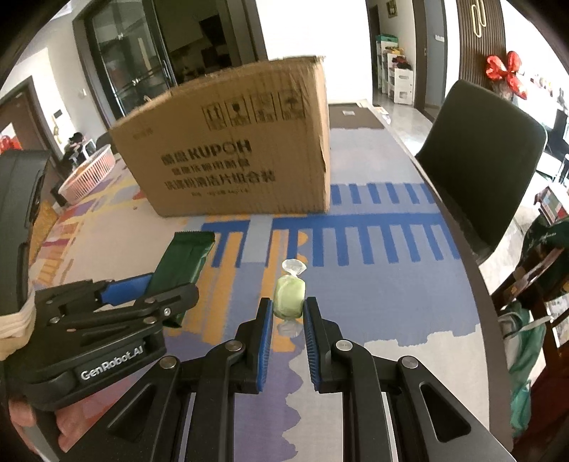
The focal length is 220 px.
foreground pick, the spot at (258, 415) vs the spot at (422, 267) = The spot at (258, 415).
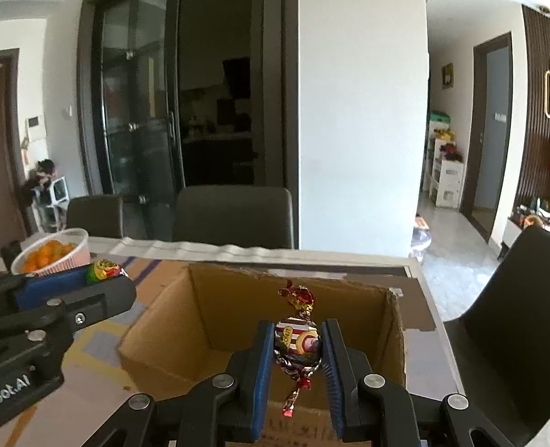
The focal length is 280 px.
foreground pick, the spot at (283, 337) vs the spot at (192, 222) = The spot at (283, 337).
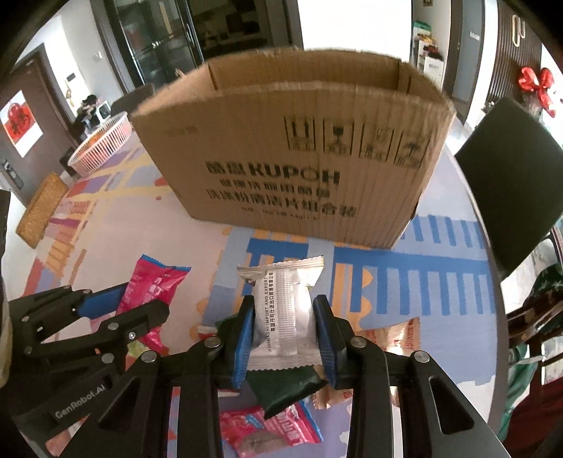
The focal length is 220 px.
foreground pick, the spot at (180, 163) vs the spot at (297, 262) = The spot at (297, 262).
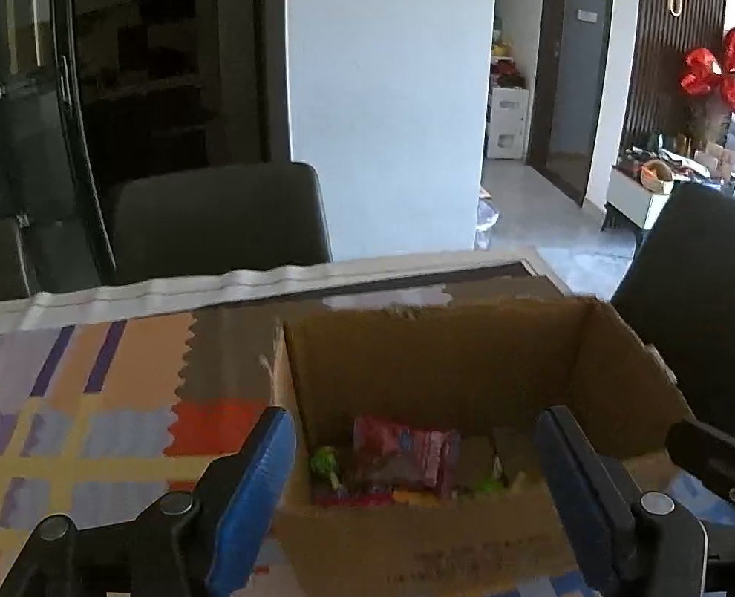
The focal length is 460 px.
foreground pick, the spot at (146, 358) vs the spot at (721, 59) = The spot at (146, 358).
